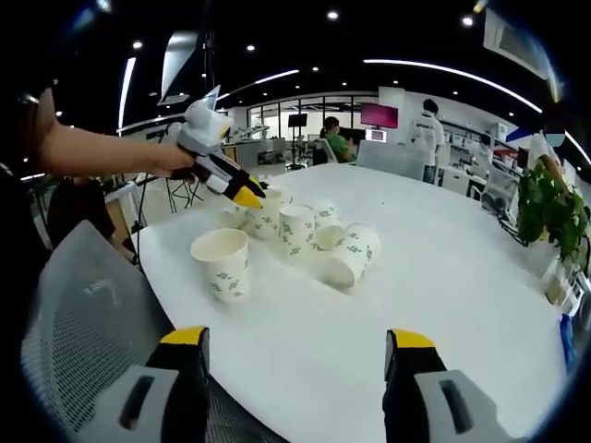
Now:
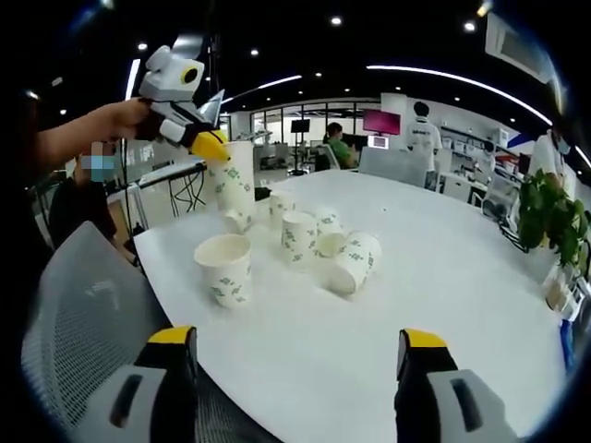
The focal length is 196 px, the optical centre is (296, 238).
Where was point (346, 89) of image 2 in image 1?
[344, 83]
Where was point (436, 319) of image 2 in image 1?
[435, 313]
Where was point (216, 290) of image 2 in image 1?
[213, 285]
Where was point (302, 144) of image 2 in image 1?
[299, 138]
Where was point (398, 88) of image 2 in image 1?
[396, 82]
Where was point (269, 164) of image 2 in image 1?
[266, 159]
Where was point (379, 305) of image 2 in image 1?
[378, 298]
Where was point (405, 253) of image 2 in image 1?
[404, 246]
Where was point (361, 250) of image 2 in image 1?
[359, 243]
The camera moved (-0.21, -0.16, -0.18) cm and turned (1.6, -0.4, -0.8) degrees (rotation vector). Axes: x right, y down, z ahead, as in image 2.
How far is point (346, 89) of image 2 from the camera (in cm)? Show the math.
Match in image 1: (344, 83)
Lens distortion: too large to triangulate
Depth by eye ≈ 401.7 cm
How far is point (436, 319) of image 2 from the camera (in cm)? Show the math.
Match in image 1: (435, 313)
Lens distortion: too large to triangulate
Depth by eye ≈ 20.8 cm
